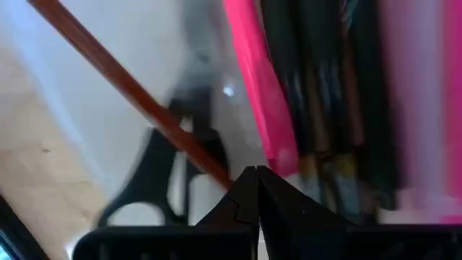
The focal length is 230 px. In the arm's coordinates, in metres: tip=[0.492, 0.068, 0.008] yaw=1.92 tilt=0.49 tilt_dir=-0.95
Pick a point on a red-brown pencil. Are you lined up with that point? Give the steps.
Red-brown pencil: at (216, 167)
Where the gripper would land: (264, 160)
Gap right in the picture ≈ -0.026 m
Gap up in the picture ≈ -0.010 m
Picture right, in the arm's axes = (cos(yaw), sin(yaw)) = (cos(1.92), sin(1.92)) = (-0.342, 0.940)
Picture up, in the arm's axes = (-sin(yaw), cos(yaw)) = (-0.940, -0.342)
Move = gap right × picture right + gap up × picture up = -0.026 × (-0.342, 0.940) + (-0.010) × (-0.940, -0.342) = (0.018, -0.021) m
Goal = tip + move = (0.492, 0.068) + (0.018, -0.021) = (0.510, 0.047) m
Length of the move = √(0.018² + (-0.021)²) = 0.028 m
Lined up (within 0.02 m)? 0.028 ≥ 0.02, so no
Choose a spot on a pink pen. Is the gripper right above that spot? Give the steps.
Pink pen: at (260, 86)
Where the gripper would land: (264, 160)
Gap right in the picture ≈ -0.001 m
Gap up in the picture ≈ 0.041 m
Picture right, in the arm's axes = (cos(yaw), sin(yaw)) = (cos(1.92), sin(1.92)) = (-0.342, 0.940)
Picture up, in the arm's axes = (-sin(yaw), cos(yaw)) = (-0.940, -0.342)
Move = gap right × picture right + gap up × picture up = -0.001 × (-0.342, 0.940) + 0.041 × (-0.940, -0.342) = (-0.038, -0.015) m
Goal = tip + move = (0.492, 0.068) + (-0.038, -0.015) = (0.454, 0.053) m
Length of the move = √((-0.038)² + (-0.015)²) = 0.041 m
Lined up (within 0.02 m)? 0.041 ≥ 0.02, so no
